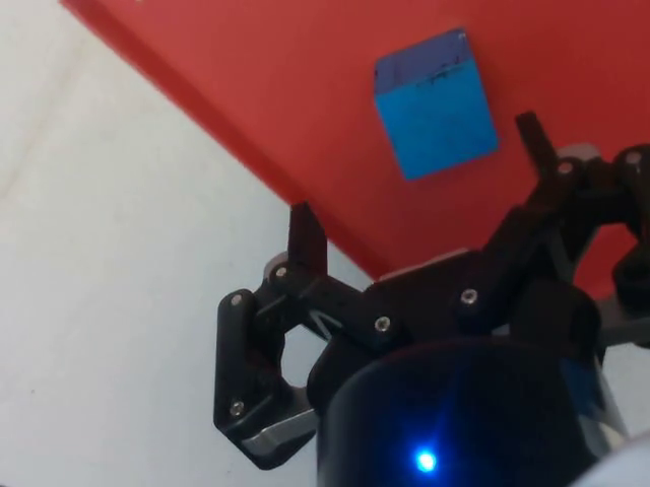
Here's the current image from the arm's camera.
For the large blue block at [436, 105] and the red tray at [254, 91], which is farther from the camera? The red tray.
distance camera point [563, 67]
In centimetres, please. The camera is 33.0 cm from point [563, 67].
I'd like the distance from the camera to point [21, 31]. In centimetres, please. Depth: 34.5 cm.
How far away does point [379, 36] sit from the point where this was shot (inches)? I'd estimate 12.9 in.
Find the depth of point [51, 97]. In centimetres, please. It's about 36.7 cm away.
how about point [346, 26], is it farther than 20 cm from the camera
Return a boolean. True
